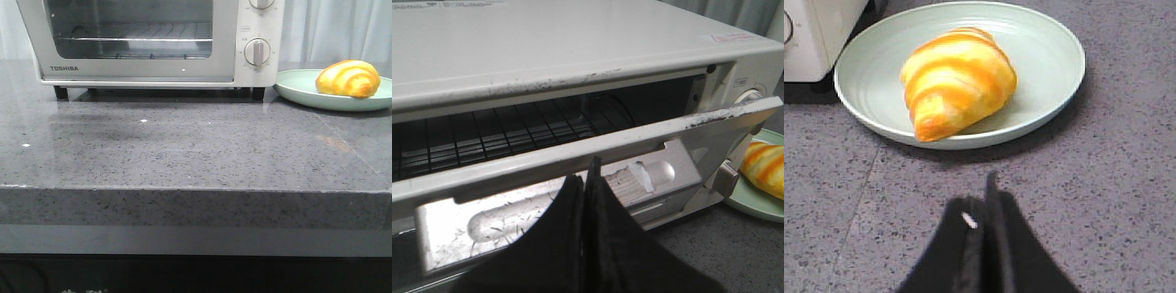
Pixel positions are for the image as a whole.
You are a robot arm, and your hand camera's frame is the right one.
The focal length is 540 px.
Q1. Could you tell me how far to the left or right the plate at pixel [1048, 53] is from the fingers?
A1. 5.9 cm to the right to line up with the plate at pixel [1048, 53].

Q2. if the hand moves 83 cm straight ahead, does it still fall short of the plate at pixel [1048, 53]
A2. Nope

